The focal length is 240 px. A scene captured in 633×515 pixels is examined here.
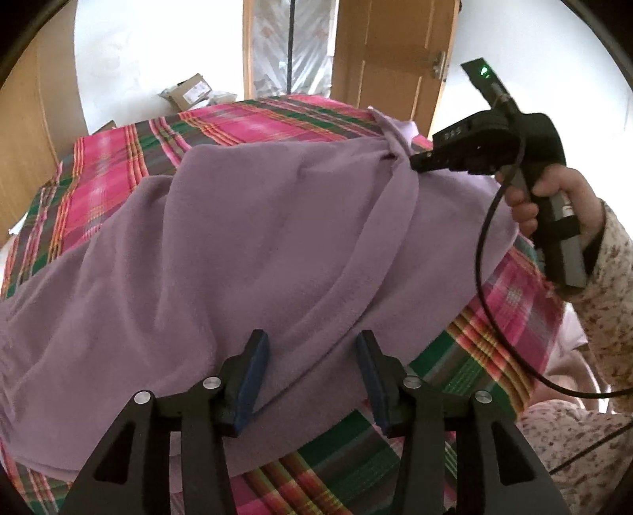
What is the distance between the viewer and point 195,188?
0.126 metres

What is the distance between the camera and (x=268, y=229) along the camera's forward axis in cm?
14.8

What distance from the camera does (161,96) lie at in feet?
2.807

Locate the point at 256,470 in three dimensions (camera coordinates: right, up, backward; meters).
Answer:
(-0.027, -0.093, -0.084)

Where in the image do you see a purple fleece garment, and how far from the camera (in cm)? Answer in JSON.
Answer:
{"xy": [245, 253], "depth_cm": 13.6}

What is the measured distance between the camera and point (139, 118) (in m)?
0.865

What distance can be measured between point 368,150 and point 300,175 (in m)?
0.120

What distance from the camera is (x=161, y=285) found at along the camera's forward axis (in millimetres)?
114

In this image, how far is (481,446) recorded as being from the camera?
0.042 meters

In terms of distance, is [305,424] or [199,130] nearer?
[305,424]

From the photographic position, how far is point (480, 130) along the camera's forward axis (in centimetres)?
12.7

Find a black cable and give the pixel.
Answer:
[478,277]

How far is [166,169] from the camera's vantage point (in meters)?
0.254

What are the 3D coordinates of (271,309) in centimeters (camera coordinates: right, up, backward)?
(-2.3, -1.9, -12.3)

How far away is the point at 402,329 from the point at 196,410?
0.112 m

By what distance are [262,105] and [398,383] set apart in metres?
0.596

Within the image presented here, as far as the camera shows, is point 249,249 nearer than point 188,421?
No

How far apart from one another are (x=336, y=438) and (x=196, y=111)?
0.659 meters

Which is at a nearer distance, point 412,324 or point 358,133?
point 412,324
